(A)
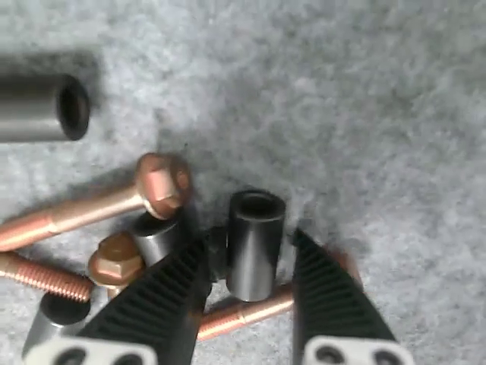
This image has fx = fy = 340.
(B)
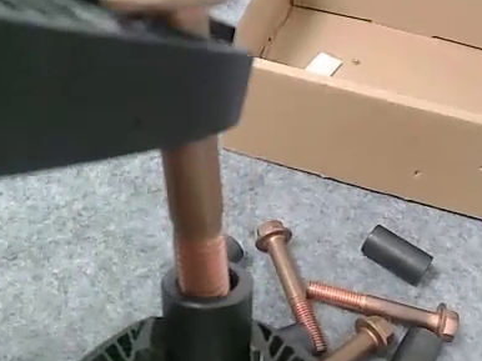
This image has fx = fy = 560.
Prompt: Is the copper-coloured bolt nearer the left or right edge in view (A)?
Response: Left.

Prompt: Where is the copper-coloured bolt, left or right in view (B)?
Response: Right.

